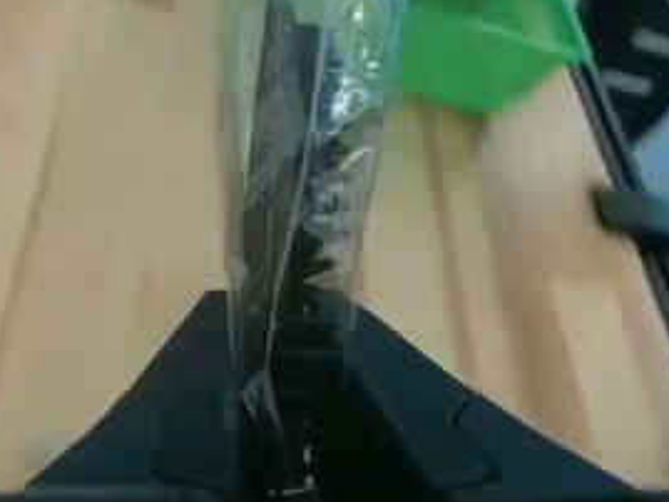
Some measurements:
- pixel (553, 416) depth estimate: 32.5 cm
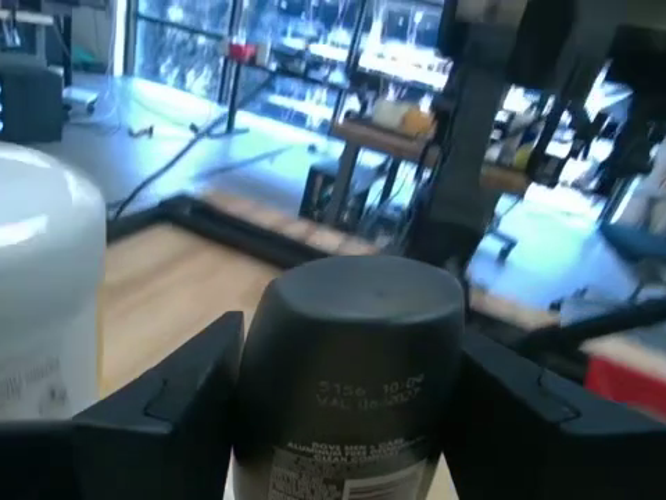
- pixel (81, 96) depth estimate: 395.7 cm
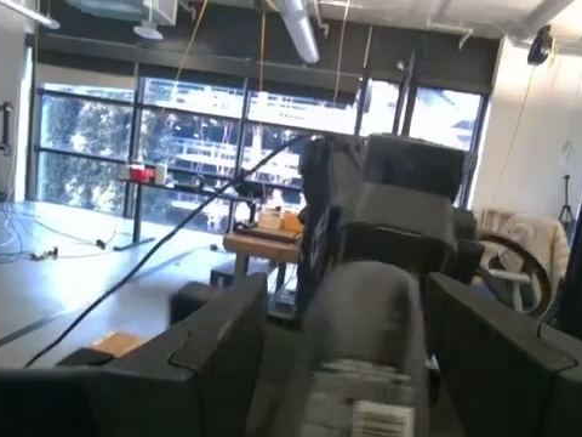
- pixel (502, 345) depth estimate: 6.7 cm
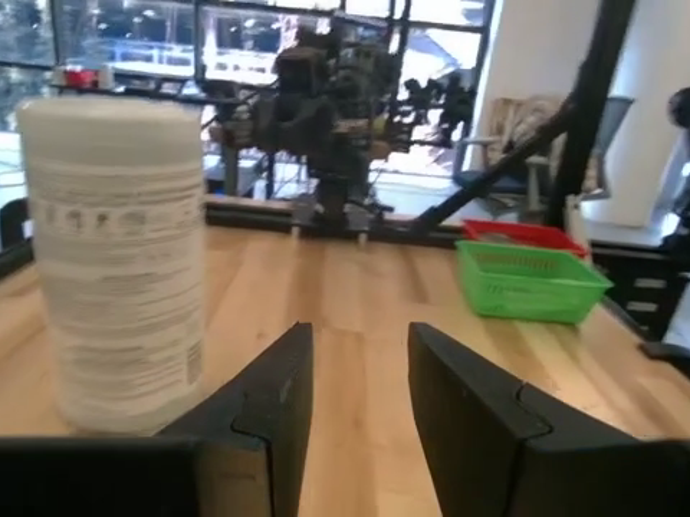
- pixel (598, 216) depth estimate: 407.0 cm
